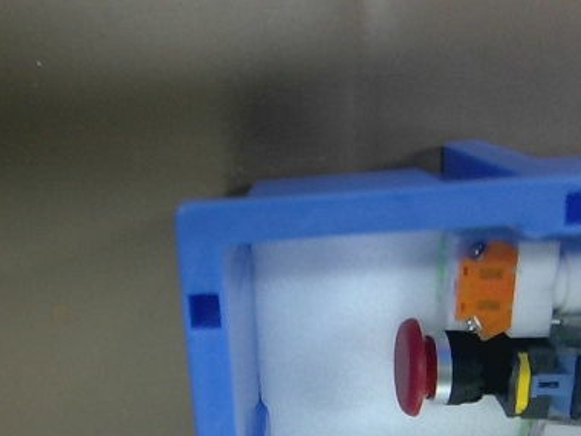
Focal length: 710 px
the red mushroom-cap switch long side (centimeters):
3.4
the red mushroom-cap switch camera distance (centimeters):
24.8
